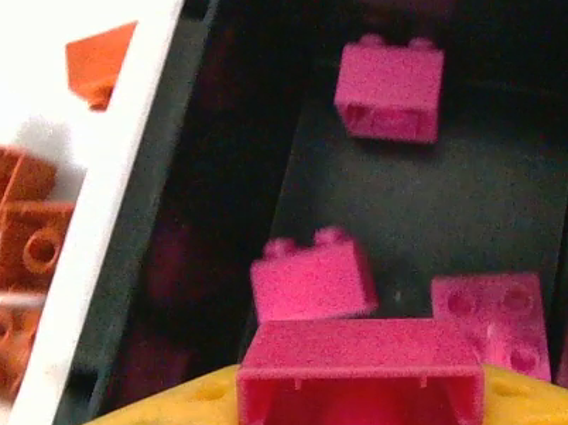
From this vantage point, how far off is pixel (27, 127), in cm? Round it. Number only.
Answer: 24
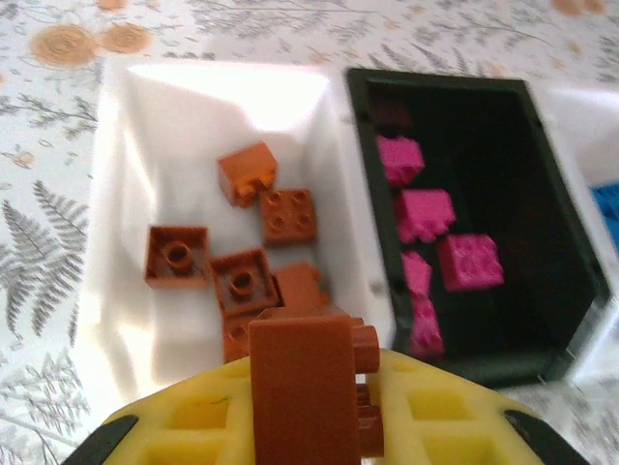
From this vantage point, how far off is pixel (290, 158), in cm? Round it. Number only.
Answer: 25
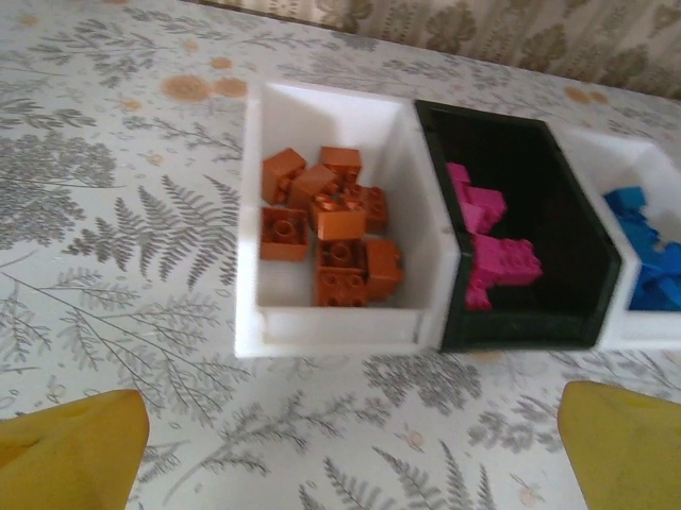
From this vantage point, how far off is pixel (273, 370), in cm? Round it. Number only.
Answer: 25
